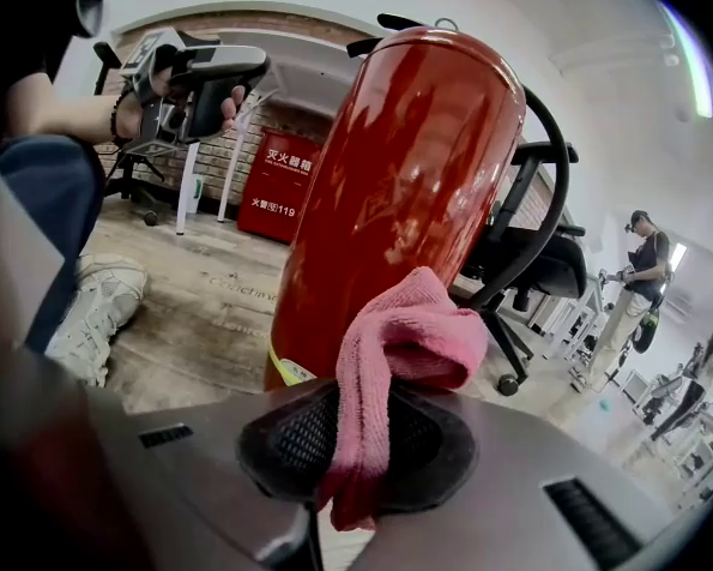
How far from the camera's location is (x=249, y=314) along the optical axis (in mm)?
371

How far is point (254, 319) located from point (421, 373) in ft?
1.238

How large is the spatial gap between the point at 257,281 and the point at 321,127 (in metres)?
0.934

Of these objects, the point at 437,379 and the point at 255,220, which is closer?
the point at 437,379

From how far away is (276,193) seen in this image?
31.04 inches

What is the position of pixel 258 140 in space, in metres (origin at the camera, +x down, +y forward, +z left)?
(-0.826, 0.806, 0.569)

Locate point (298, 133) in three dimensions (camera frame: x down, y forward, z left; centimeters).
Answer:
(-84.5, 81.6, 32.6)

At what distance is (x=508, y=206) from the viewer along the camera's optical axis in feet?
1.386

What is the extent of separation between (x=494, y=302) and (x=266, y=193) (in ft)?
3.812

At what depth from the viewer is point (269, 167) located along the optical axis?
2.404ft

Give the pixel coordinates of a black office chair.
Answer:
(539, 234)

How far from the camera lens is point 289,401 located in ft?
0.228

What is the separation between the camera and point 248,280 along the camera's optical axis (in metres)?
0.486

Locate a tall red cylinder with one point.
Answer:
(402,188)

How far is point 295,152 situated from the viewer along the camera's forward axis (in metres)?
0.722

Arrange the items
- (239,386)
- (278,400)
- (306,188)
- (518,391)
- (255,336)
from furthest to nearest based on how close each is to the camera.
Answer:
(306,188)
(518,391)
(255,336)
(239,386)
(278,400)

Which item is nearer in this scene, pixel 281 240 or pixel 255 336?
pixel 255 336

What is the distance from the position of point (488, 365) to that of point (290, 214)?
108.5 cm

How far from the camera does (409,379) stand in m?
0.091
